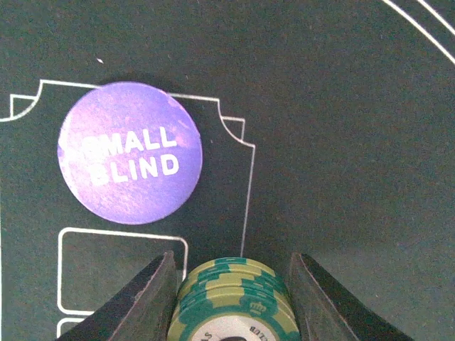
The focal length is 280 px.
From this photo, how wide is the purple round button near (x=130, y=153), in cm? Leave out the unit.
4.7
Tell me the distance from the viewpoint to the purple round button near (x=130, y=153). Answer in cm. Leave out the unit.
9.4
